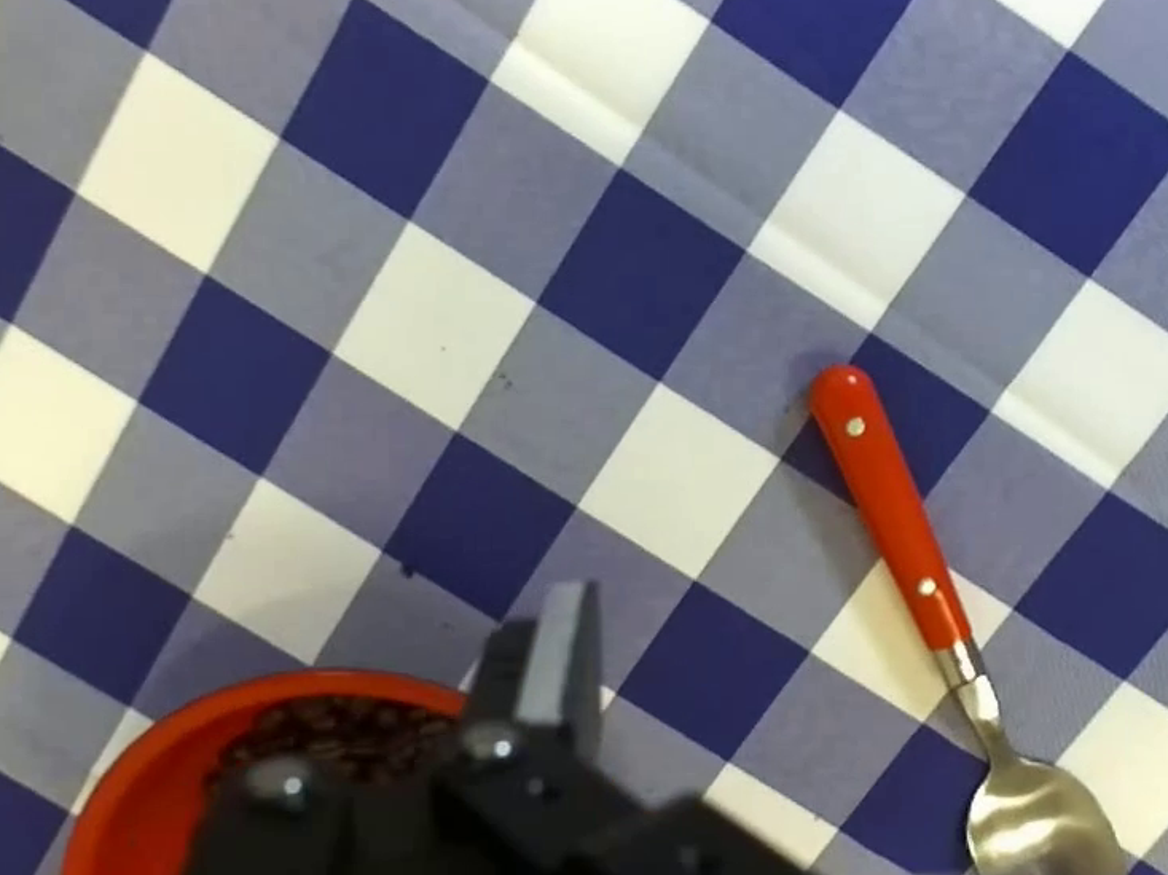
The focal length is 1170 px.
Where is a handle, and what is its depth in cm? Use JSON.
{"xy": [846, 407], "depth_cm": 32.2}
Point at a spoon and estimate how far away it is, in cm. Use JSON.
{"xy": [1038, 832], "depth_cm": 35.5}
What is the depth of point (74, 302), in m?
0.34
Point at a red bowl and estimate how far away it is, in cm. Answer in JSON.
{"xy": [139, 821], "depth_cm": 32.8}
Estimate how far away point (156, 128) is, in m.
0.32
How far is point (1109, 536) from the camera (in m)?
0.34
